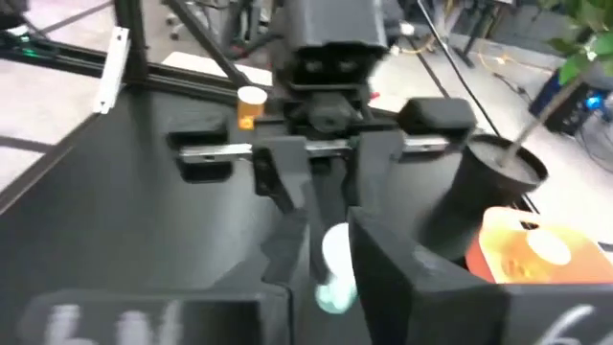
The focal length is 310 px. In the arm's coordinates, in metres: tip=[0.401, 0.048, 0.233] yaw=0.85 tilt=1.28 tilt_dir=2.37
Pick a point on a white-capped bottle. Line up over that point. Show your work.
White-capped bottle: pixel (335, 264)
Going straight down, the gripper lands: below the picture
Gap right in the picture ≈ 0.010 m
Gap up in the picture ≈ 0.010 m
Picture right, in the arm's axes = (cos(yaw), sin(yaw)) = (cos(0.85), sin(0.85)) = (0.660, 0.751)
Picture up, in the arm's axes = (-sin(yaw), cos(yaw)) = (-0.751, 0.660)
Move = gap right × picture right + gap up × picture up = 0.010 × (0.660, 0.751) + 0.010 × (-0.751, 0.660) = (-0.001, 0.014) m
Target = tip + move = (0.401, 0.048) + (-0.001, 0.014) = (0.400, 0.062) m
Length of the move = √((-0.001)² + 0.014²) = 0.014 m
Lined up before moving (within 0.02 m)? 0.014 < 0.02, so yes
